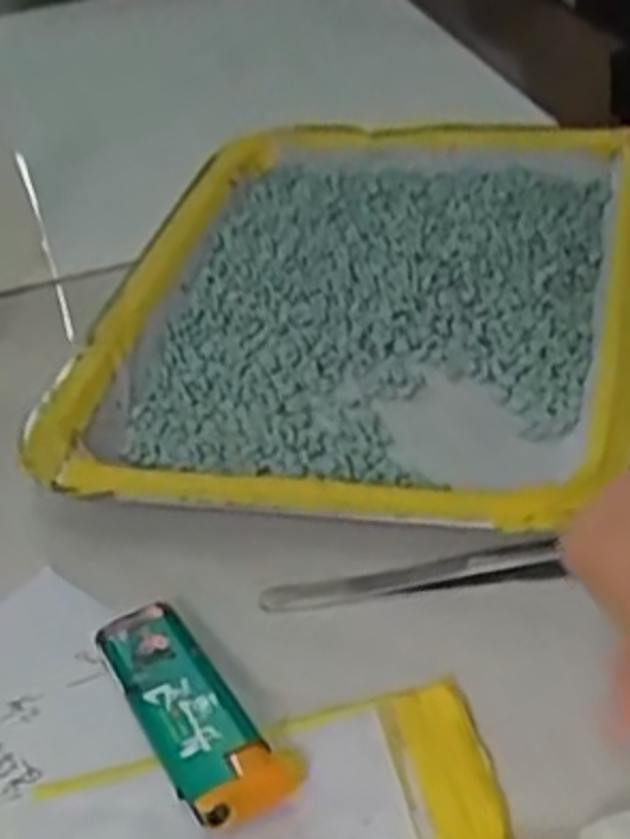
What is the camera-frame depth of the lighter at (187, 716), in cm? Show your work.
Edges: (107, 623), (267, 810)
Real size parallel to the image plane ≈ 6.1 cm
Size in the image = sqrt((267 - 107)^2 + (810 - 623)^2) = 246 px
Focal length ≈ 1260 px
Distance = focal length * real size / size in the image = 1260 * 6.1 / 246 = 31.2 cm
